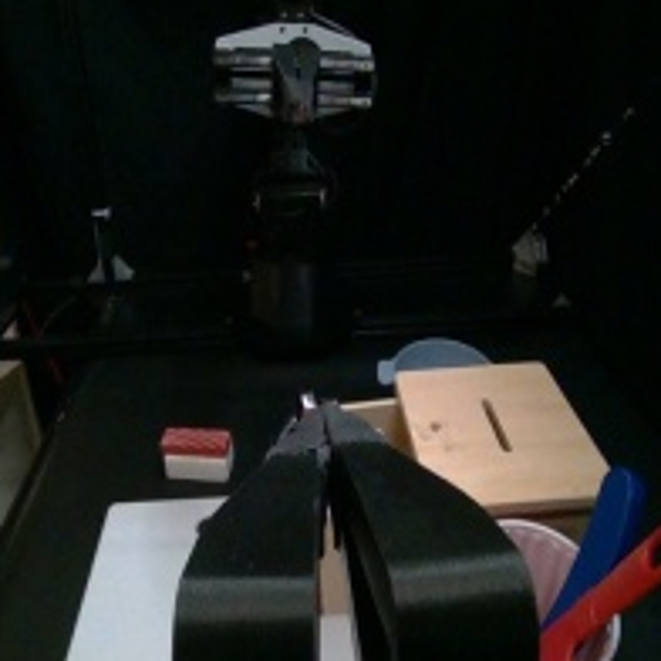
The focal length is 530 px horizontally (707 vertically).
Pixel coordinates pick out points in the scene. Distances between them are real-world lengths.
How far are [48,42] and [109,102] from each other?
10.8 cm

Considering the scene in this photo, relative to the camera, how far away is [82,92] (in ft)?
2.780

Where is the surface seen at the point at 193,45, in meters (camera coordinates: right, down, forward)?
(-0.218, -0.339, 0.843)

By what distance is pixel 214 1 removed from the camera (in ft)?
2.711

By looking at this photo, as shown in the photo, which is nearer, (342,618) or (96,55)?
(342,618)

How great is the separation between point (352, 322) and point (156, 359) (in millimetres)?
285

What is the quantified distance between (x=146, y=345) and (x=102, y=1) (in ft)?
1.354

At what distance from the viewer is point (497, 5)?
865 mm

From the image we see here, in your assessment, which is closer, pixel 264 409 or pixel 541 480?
pixel 541 480

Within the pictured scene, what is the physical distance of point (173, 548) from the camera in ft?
1.613

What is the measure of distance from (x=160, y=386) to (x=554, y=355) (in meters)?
0.546

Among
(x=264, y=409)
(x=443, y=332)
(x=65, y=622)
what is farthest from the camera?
(x=443, y=332)

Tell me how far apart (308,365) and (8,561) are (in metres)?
0.393

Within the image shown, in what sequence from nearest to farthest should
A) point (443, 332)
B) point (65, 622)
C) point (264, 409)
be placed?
point (65, 622) → point (264, 409) → point (443, 332)

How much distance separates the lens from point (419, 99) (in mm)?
904

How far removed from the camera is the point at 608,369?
28.94 inches

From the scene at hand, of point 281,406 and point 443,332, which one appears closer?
point 281,406

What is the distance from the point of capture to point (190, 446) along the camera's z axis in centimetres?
55.8

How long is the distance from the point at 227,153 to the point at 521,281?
0.525m

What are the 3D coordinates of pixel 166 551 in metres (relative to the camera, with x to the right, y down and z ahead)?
(-0.156, 0.158, 0.487)

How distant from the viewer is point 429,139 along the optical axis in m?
0.926

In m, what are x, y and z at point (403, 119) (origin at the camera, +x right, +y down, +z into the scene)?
(0.122, -0.267, 0.918)

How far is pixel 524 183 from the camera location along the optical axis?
0.963 metres
